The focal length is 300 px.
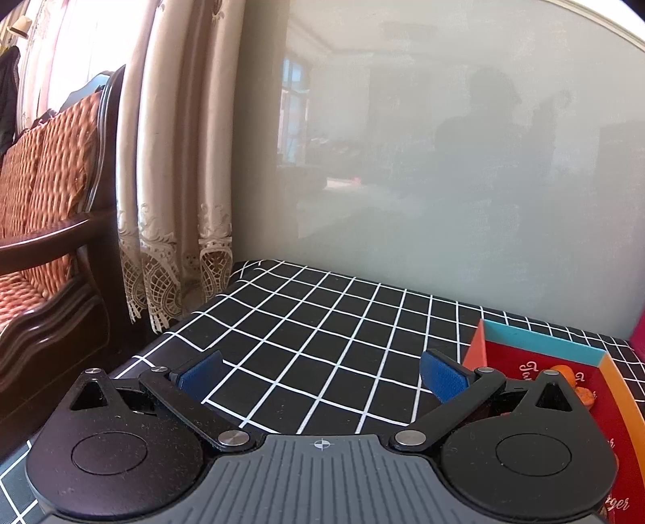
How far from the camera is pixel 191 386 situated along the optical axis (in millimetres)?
97

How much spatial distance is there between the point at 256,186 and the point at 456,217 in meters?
0.342

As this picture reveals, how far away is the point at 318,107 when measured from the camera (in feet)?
1.404

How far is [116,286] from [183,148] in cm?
31.3

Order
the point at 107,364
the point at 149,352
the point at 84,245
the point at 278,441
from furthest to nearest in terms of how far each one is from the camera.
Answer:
the point at 107,364 > the point at 84,245 > the point at 149,352 > the point at 278,441

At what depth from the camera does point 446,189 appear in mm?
406

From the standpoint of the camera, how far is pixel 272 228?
0.532 meters

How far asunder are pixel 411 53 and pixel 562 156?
27.6cm

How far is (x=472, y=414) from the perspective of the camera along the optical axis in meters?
0.069

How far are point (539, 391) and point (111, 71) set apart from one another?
2.932 feet

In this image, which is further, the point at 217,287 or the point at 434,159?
the point at 217,287

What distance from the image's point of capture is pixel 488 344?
0.834 feet

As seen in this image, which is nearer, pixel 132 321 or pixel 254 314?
pixel 254 314

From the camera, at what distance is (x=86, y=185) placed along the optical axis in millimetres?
452

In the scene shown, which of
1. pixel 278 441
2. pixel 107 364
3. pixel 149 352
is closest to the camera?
pixel 278 441

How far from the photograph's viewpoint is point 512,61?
0.958 ft

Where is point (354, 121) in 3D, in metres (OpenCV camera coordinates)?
(0.049, -0.242, 0.418)

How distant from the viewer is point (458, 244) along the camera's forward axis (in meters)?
0.427

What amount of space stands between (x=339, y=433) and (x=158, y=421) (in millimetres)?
167

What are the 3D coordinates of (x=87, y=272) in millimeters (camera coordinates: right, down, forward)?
(-483, -12, 478)

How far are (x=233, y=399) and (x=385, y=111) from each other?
423 mm

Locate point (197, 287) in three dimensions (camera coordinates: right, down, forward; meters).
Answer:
(-0.244, 0.018, 0.549)

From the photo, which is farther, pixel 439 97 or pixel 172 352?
pixel 439 97
